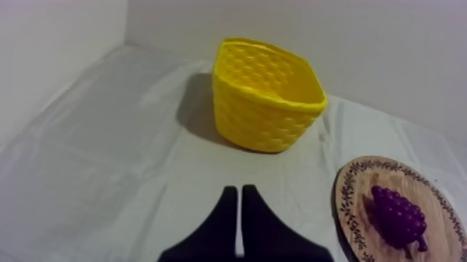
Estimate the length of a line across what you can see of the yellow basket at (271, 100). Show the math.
Real size ≈ 17.3 cm
Edges: (213, 84), (320, 113)
Size in pixels = √((320 - 213)² + (113 - 84)²) = 111 px
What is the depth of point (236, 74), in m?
0.585
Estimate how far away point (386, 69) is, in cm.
63.6
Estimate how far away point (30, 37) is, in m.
0.334
